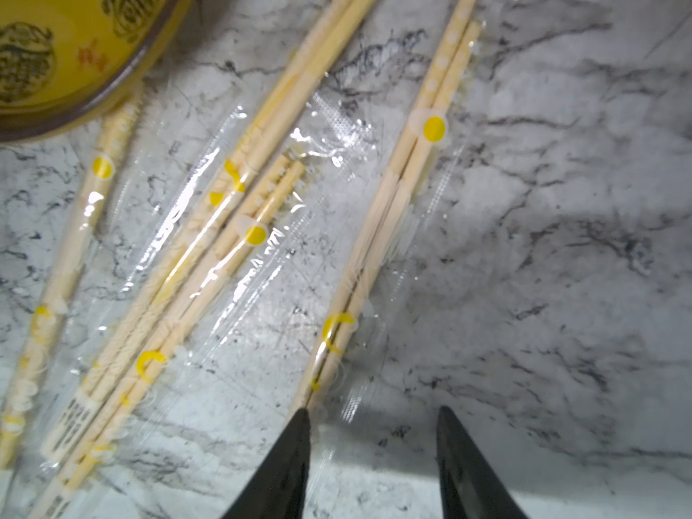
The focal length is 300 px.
In the robot's wrist image, does the tool tip move up or down to aim at the yellow plate at (52, 58)? Answer: up
After a 6 cm push forward along its pointing axis, is the end effector still shy of the yellow plate at (52, 58)? Yes or no? Answer: no
Which direction, left or right, aligns the end effector with the yellow plate at (52, 58)? Answer: left
